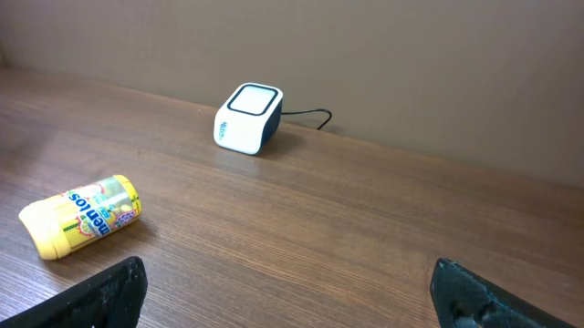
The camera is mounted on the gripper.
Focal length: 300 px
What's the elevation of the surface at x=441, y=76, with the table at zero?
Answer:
15 cm
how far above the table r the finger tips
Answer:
17 cm
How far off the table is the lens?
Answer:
25 cm
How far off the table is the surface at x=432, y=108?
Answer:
9 cm
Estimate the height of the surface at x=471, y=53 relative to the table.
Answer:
19 cm
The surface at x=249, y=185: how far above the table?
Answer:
0 cm
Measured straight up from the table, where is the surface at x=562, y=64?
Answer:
20 cm
